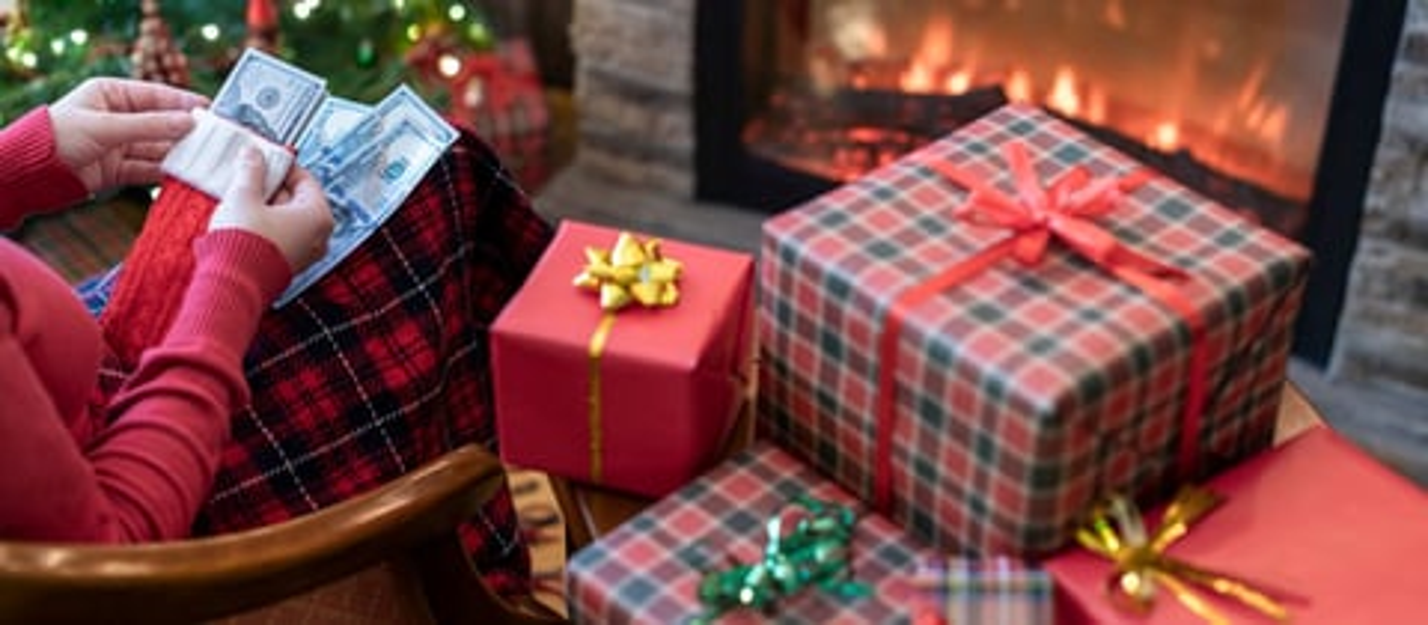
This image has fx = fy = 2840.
Looking at this picture, how long is the hundred dollar bill at (370, 191)?
A: 0.04 meters
B: 0.28 meters
C: 0.14 meters
D: 0.07 meters
Answer:
C
What is the depth value of the hundred dollar bill at (370, 191)?
A: 1.80 meters
B: 0.99 meters
Answer:
A
